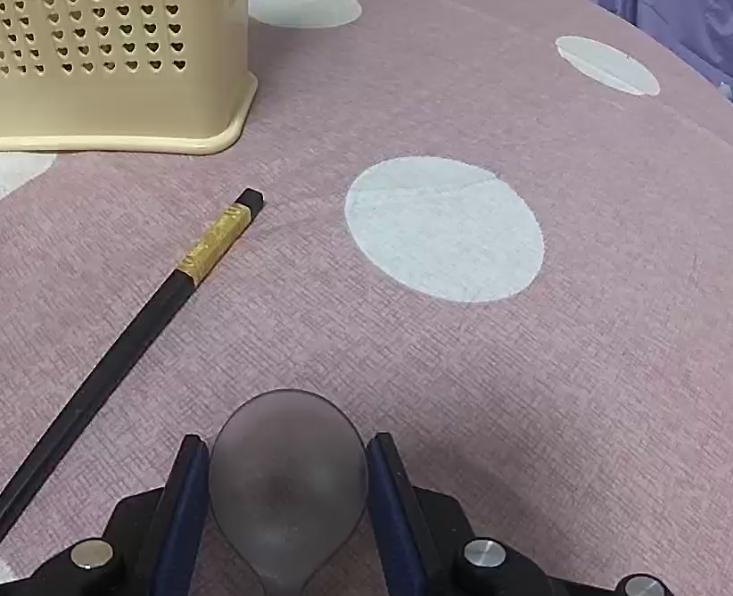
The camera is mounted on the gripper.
Of the spot at pixel x=317, y=93 and the spot at pixel x=142, y=424, the lower depth value goes to the spot at pixel x=142, y=424.
In camera coordinates, the spot at pixel x=571, y=98 has a depth of 10 in.
The distance between the camera and the spot at pixel x=309, y=29 comes out to 11 in.
